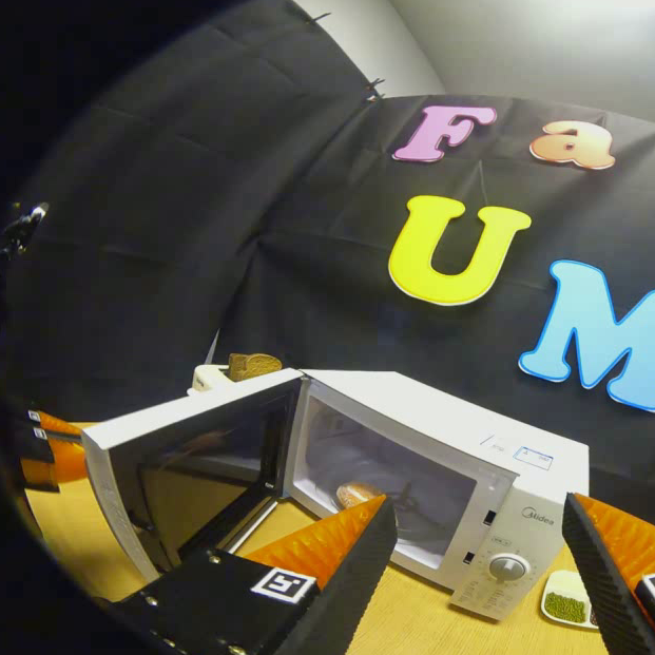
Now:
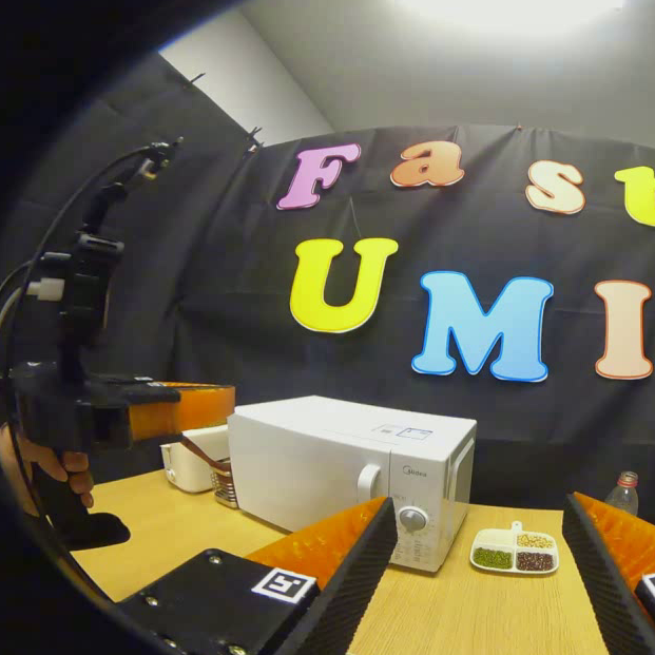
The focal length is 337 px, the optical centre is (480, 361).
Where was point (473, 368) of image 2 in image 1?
[588, 381]
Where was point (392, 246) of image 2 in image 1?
[524, 221]
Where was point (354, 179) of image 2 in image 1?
[485, 143]
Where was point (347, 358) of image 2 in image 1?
[442, 336]
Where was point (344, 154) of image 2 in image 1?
[477, 116]
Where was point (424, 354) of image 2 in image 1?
[536, 353]
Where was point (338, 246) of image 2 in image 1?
[458, 208]
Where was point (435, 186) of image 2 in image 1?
[580, 167]
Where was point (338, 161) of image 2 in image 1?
[469, 122]
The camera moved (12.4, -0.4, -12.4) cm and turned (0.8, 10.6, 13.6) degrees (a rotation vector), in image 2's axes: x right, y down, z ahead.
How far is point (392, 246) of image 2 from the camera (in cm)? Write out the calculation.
In image 1: (524, 221)
Lens distortion: too large to triangulate
Depth by eye ~ 87.6 cm
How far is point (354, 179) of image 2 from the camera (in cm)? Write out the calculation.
In image 1: (485, 143)
Lens distortion: too large to triangulate
Depth by eye ~ 91.1 cm
